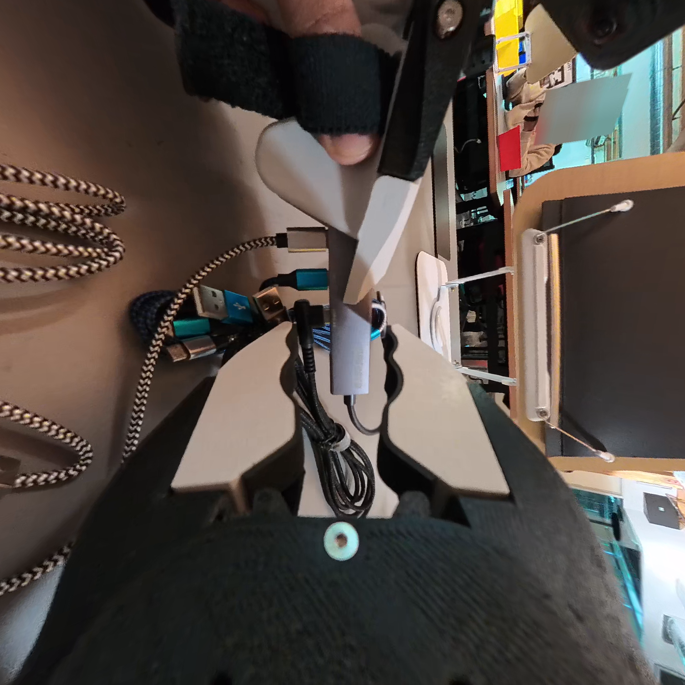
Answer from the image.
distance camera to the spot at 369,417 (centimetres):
28
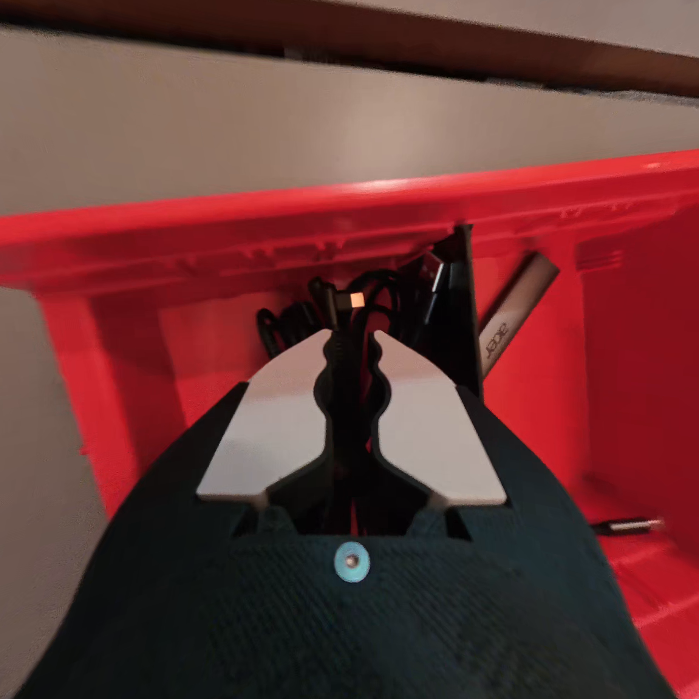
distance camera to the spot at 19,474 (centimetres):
16
